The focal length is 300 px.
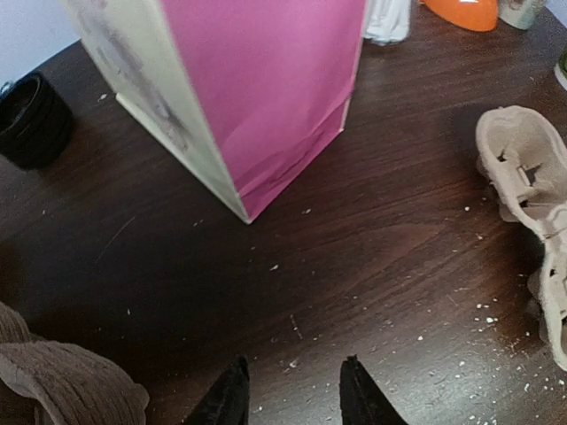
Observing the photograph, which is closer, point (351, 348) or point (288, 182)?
point (351, 348)

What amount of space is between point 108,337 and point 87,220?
0.106m

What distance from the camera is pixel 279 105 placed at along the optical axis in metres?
0.128

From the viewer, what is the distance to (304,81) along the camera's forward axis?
13.0 cm

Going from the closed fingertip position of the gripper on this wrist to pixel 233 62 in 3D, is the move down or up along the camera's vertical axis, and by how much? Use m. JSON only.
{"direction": "up", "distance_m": 0.105}

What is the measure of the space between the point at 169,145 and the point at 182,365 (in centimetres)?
17.6

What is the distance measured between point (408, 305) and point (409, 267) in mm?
27

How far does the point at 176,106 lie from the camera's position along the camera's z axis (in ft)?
0.358

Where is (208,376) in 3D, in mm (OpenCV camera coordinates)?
(-59, 111, 187)

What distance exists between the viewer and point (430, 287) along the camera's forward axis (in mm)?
198

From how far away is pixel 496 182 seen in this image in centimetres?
17.6

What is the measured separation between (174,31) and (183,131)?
0.082m

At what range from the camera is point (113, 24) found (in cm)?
8.5

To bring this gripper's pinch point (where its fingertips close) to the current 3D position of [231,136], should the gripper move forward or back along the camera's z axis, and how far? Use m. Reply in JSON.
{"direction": "forward", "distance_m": 0.024}

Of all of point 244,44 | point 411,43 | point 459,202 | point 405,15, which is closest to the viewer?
point 244,44

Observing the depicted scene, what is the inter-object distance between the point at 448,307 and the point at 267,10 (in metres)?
0.213

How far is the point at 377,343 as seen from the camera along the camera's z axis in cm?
18.9

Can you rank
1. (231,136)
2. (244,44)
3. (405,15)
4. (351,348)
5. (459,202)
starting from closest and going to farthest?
1. (244,44)
2. (231,136)
3. (351,348)
4. (459,202)
5. (405,15)

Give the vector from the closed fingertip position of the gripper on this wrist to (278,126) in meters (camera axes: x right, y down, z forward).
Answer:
(-0.007, -0.098, 0.047)

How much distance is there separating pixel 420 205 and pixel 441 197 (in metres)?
0.021

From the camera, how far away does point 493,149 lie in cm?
20.5

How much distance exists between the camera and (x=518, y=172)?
218 mm

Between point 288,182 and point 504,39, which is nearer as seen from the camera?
point 288,182

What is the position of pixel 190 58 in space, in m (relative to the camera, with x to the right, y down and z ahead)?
(-0.029, -0.046, 0.073)

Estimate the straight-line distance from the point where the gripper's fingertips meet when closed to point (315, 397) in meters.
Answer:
0.112

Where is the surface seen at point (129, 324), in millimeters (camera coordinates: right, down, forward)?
(-126, 81, 199)

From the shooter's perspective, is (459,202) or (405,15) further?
(405,15)
